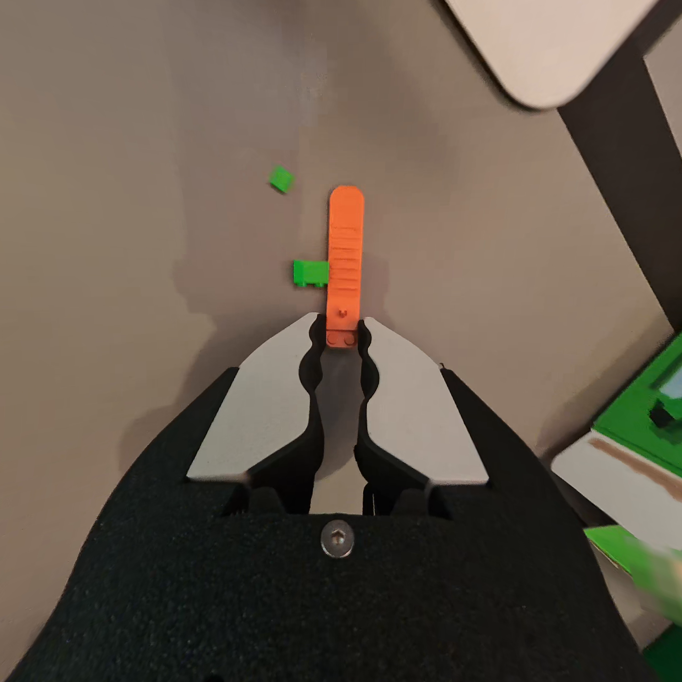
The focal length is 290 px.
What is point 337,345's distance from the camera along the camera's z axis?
138 millimetres

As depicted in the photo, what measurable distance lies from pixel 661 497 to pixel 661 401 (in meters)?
0.06

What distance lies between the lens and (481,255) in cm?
15.2

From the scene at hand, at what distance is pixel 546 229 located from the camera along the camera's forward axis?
0.15 m

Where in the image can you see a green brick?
(310, 273)

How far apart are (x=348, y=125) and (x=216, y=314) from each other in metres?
0.10

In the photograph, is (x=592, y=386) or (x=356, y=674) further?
(x=592, y=386)

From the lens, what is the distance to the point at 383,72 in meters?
0.12

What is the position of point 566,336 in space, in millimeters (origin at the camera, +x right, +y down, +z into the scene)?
(139, -3, 177)

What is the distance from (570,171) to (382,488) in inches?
7.20

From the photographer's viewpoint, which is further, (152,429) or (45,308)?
(152,429)

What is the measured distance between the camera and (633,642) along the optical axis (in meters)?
0.04

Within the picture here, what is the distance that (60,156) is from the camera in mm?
108

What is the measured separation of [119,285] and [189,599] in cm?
12.6

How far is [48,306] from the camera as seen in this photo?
12.1cm

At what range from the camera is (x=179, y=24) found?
0.10 metres

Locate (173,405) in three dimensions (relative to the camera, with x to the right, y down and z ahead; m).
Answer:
(-0.083, 0.032, 0.142)

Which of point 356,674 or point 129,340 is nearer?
point 356,674

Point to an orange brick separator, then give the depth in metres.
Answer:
(345, 258), 0.131 metres
